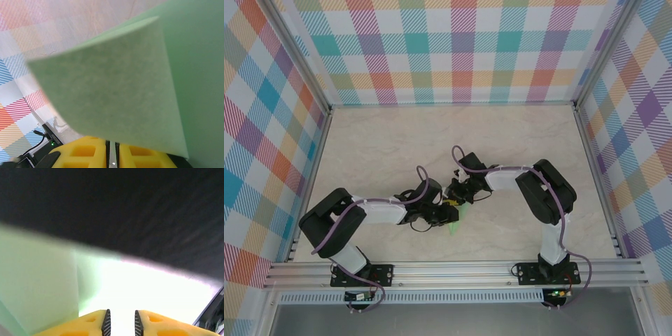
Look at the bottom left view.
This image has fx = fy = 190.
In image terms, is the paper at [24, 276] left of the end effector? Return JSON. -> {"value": true}
